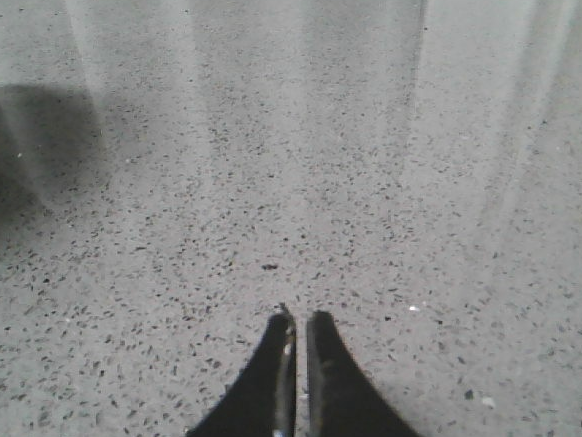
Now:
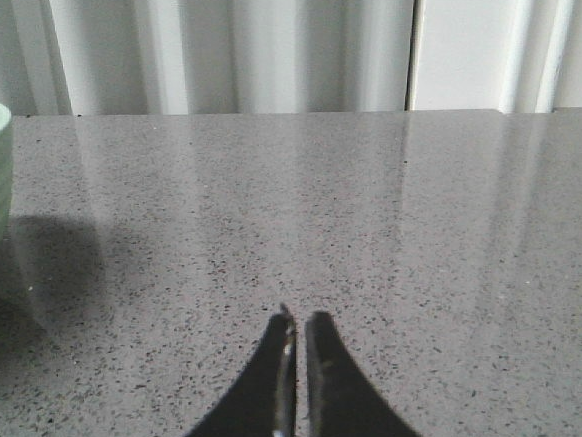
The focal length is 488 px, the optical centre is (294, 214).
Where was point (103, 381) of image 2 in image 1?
[100, 243]
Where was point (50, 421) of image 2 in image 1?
[46, 281]
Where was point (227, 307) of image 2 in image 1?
[231, 174]
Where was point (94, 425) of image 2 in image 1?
[92, 284]
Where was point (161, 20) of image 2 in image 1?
out of view
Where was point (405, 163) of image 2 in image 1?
[425, 30]
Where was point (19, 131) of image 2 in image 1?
out of view
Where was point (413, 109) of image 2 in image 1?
out of view
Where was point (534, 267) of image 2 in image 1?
[565, 133]
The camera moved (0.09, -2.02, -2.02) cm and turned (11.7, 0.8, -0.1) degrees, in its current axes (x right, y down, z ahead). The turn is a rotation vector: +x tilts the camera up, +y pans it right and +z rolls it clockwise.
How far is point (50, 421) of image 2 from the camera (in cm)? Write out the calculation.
Same point in image 1: (46, 281)
Lens distortion: small
Without the rotation = (46, 281) rotated by (-11.7, -0.8, 0.1) degrees = (24, 387)
Parallax in y = 387 - 421 = -34 px
Pixels from centre = 387 - 214 = 173 px
Depth = (focal length * move down - pixels from centre * move ahead) / parallax = (488 * (-2.02) - 173 * (-2.02)) / (-34) = (-985.76 - (-349.46)) / (-34) = -636.3 / (-34) = 18.7 cm
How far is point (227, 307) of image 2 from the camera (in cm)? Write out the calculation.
Same point in image 1: (231, 174)
Lens distortion: small
Without the rotation = (231, 174) rotated by (-11.7, -0.8, 0.1) degrees = (224, 274)
Parallax in y = 274 - 307 = -33 px
Pixels from centre = 274 - 214 = 60 px
Depth = (focal length * move down - pixels from centre * move ahead) / parallax = (488 * (-2.02) - 60 * (-2.02)) / (-33) = (-985.76 - (-121.2)) / (-33) = -864.56 / (-33) = 26.2 cm
